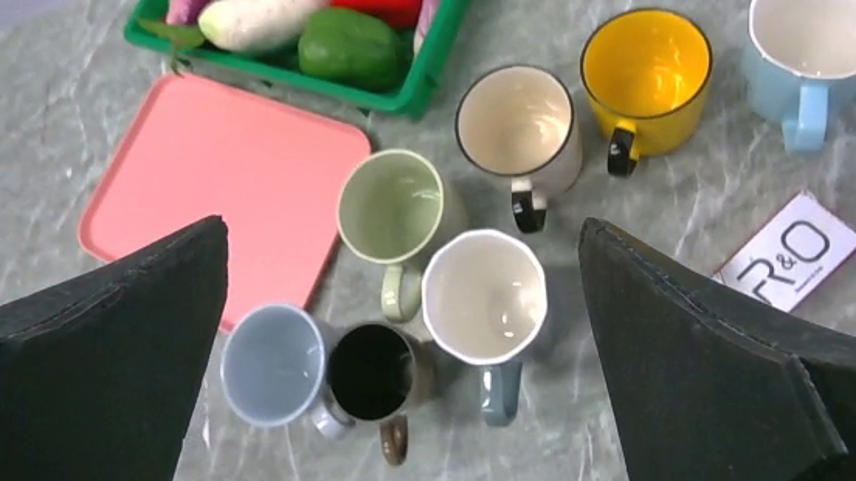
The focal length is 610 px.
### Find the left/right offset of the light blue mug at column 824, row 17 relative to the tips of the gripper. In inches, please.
Should be 10.2 in to the right.

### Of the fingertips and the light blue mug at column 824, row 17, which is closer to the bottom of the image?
The fingertips are nearer the bottom of the image than the light blue mug at column 824, row 17.

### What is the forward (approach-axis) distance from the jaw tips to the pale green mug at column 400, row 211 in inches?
Close to 8.9 in.

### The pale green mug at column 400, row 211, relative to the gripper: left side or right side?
Left, as far as I can tell.

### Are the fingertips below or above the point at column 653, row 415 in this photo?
In the photo, the fingertips are above the point at column 653, row 415.

